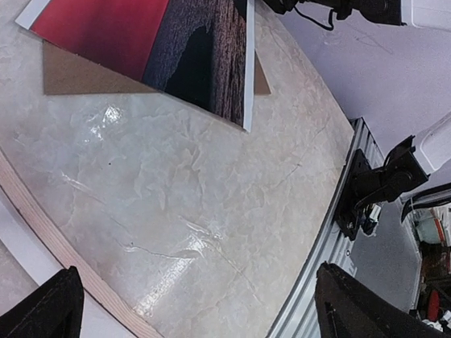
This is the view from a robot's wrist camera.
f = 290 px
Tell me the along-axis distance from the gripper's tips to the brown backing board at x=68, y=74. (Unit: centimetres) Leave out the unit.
19.0
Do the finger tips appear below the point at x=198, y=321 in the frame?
nope
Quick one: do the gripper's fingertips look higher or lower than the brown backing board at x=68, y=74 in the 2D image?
lower
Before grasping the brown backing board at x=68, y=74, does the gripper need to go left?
yep
